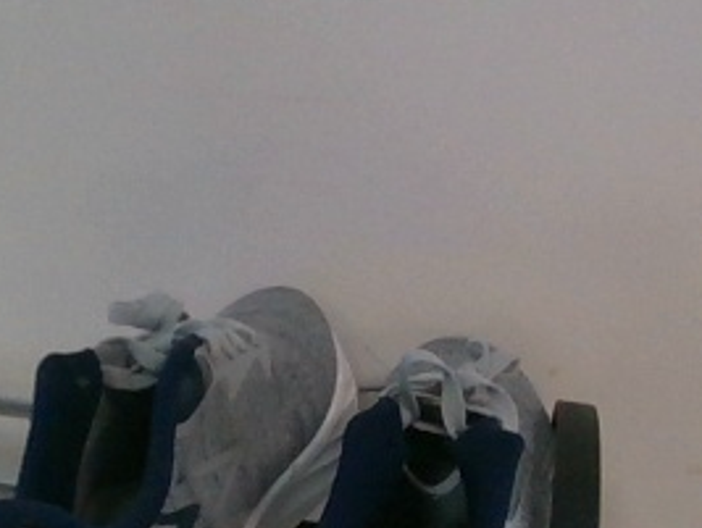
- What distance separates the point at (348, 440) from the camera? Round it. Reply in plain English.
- The depth of the point at (348, 440) is 0.36 meters.
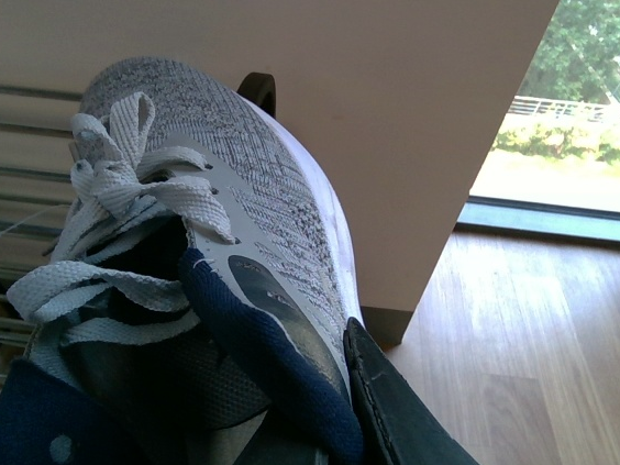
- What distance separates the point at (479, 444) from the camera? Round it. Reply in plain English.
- The depth of the point at (479, 444) is 0.75 meters.
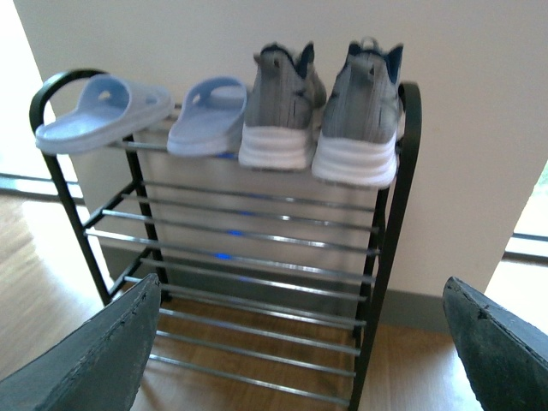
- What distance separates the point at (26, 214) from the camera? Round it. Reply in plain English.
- The depth of the point at (26, 214) is 1.18 meters.
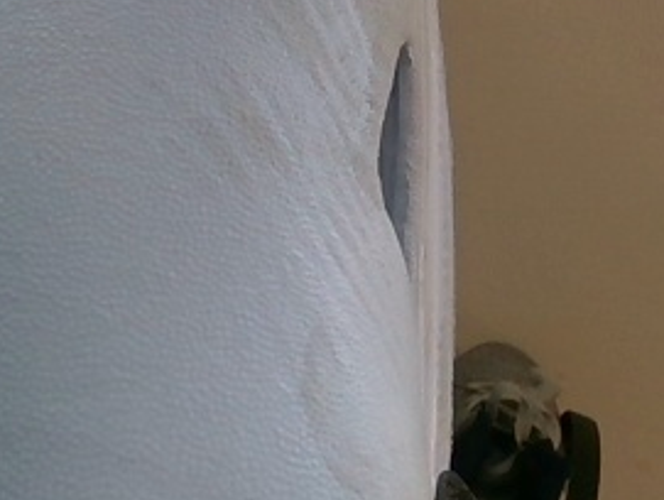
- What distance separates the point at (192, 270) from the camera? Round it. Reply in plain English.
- The depth of the point at (192, 270) is 0.07 meters.
